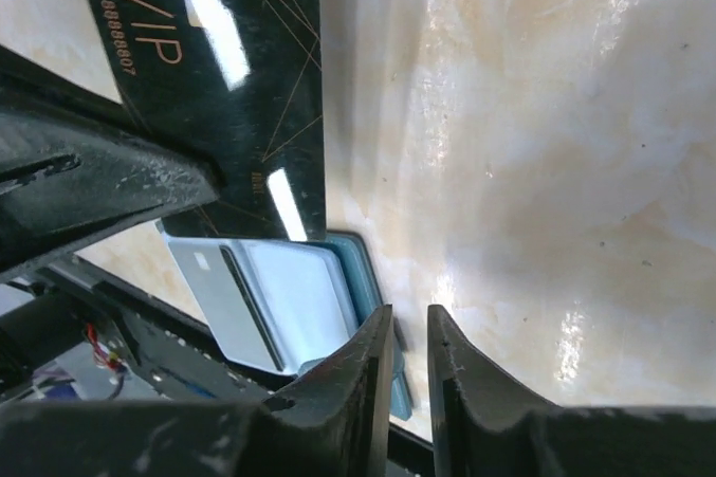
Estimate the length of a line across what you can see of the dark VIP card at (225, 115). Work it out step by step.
Actual size ≈ 5.4 cm
Edge pixels: (130, 118), (320, 113)
Apparent size = √((320 - 130)² + (118 - 113)²) = 190 px
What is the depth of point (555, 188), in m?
0.13
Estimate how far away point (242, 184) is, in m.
0.14
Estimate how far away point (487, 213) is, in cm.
14.9
